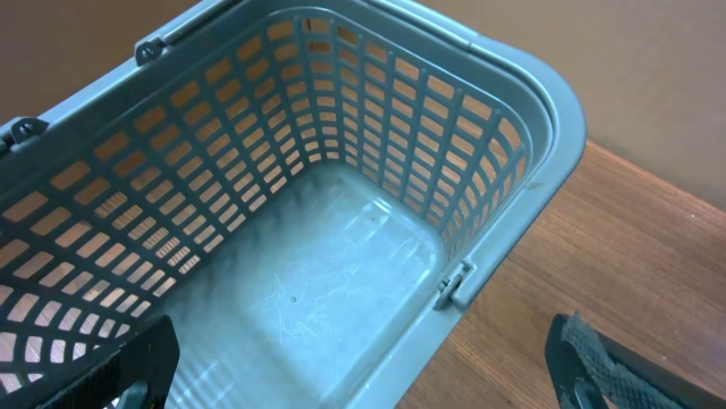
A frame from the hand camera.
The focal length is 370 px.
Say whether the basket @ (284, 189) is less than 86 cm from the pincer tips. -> Yes.
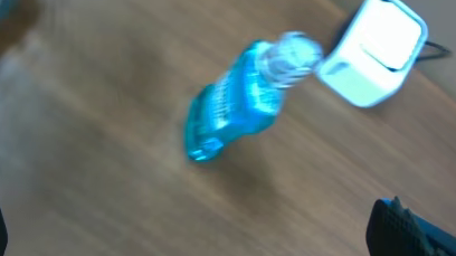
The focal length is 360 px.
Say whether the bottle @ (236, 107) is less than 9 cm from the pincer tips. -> No.
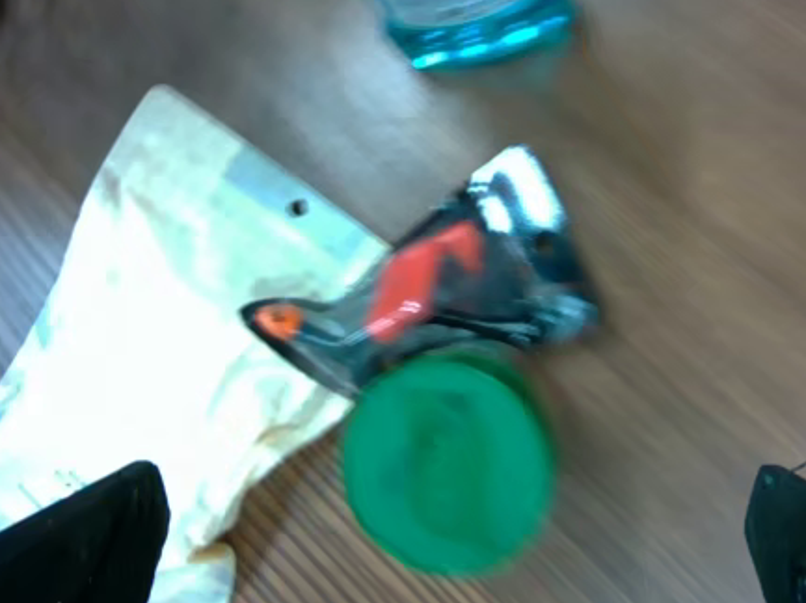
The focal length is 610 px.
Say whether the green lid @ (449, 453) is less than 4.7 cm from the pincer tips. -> No.
